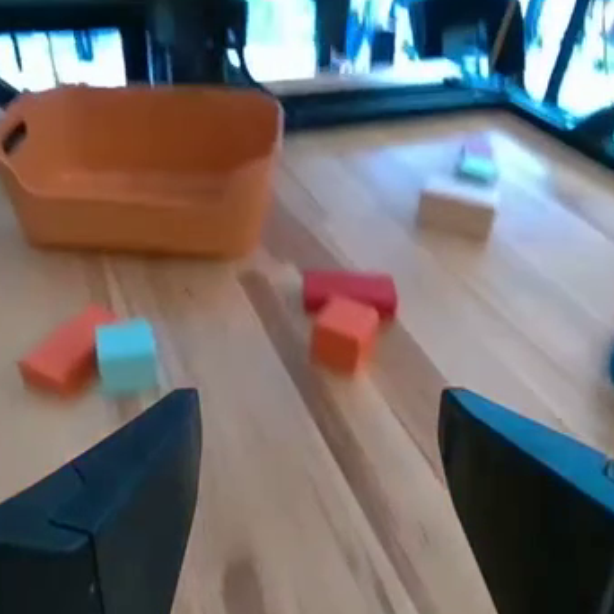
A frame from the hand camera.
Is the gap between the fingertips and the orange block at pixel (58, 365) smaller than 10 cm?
no
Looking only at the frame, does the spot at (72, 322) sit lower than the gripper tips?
No.
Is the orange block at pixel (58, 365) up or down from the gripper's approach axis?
The gripper should go down.
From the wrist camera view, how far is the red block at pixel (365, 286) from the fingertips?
Something like 28.2 cm.
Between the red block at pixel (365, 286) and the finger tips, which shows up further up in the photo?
The red block at pixel (365, 286) is further up in the photo.
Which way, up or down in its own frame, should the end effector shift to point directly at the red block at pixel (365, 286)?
Move down.
